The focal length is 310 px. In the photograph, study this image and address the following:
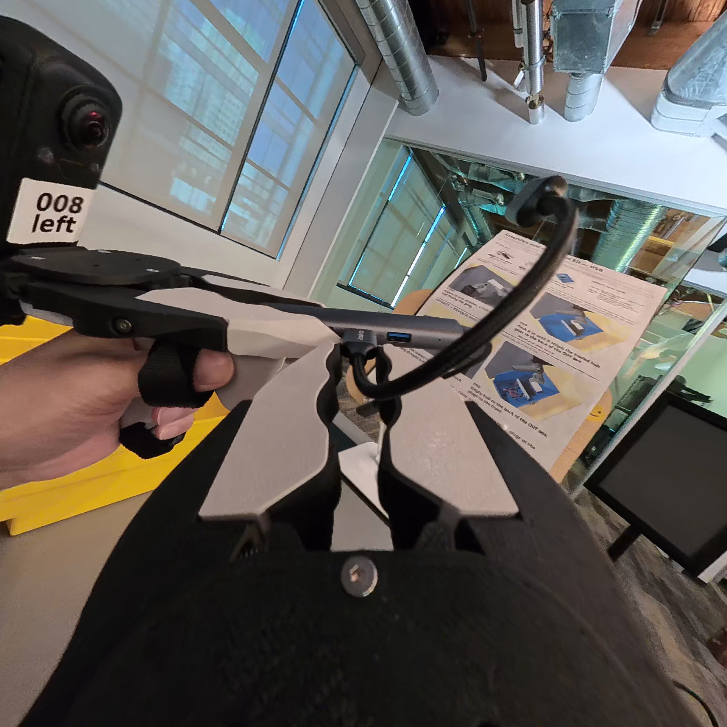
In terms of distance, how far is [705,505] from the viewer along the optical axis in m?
0.64

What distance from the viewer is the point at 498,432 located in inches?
3.27

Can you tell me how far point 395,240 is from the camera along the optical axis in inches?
196.02

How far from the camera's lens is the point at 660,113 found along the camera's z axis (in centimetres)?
196.1

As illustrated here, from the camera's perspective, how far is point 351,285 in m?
4.73

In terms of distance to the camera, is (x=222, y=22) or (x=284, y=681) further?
(x=222, y=22)

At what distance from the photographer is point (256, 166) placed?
9.199 feet

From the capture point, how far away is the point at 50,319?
0.13m

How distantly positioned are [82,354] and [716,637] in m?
3.44

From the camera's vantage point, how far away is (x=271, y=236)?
327.7 cm

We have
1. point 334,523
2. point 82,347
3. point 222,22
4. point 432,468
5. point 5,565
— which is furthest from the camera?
point 222,22

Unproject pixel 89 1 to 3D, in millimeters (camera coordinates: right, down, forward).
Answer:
(-1529, -2021, 1702)

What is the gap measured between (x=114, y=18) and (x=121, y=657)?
306.6 cm

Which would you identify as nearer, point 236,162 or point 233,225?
point 236,162

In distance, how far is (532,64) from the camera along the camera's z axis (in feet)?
6.55

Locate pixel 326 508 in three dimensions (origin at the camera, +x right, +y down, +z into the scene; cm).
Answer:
(-1.0, 3.7, 7.8)

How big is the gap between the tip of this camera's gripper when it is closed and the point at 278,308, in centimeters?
5.2

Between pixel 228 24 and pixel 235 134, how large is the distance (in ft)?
2.08

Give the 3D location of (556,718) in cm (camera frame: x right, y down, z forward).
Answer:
(2.4, 4.3, 3.7)

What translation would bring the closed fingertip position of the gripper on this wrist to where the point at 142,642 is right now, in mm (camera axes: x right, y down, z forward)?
(-30, 46, -102)

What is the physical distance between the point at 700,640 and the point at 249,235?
15.352ft

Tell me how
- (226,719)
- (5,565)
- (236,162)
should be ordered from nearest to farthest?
1. (226,719)
2. (5,565)
3. (236,162)

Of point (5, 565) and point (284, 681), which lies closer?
point (284, 681)

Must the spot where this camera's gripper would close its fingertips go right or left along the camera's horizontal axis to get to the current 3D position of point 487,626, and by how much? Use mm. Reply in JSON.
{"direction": "right", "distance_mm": 19}

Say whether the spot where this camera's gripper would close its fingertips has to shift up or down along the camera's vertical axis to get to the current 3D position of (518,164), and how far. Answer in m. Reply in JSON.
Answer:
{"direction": "up", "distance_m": 1.640}

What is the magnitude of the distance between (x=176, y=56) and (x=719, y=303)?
16.437 feet

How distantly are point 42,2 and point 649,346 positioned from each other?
595.6 centimetres
